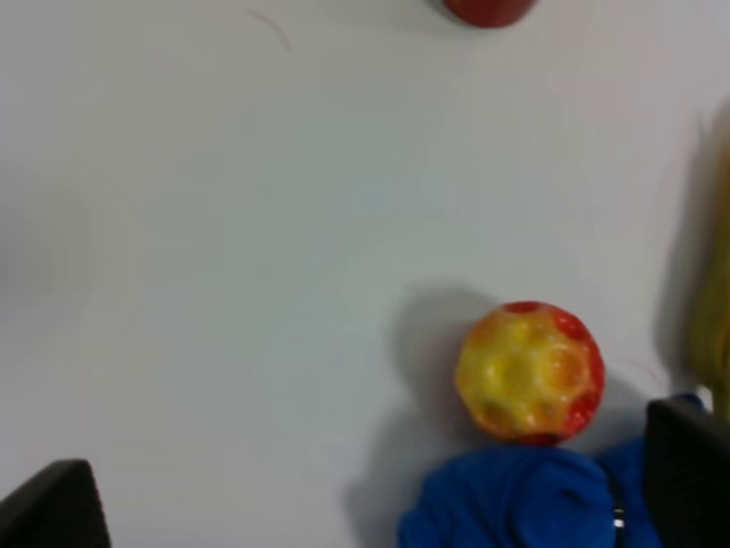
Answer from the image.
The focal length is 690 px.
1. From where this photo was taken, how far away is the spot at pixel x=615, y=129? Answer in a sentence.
The camera sees the spot at pixel x=615, y=129 at a depth of 39.7 cm.
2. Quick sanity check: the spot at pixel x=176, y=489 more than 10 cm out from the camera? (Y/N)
Y
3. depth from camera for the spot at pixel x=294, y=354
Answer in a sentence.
The depth of the spot at pixel x=294, y=354 is 31.9 cm.
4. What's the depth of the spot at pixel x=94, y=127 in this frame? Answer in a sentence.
The camera is separated from the spot at pixel x=94, y=127 by 32.4 cm.
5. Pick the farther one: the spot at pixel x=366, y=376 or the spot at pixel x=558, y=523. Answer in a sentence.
In this photo, of the spot at pixel x=366, y=376 and the spot at pixel x=558, y=523, the more distant one is the spot at pixel x=366, y=376.
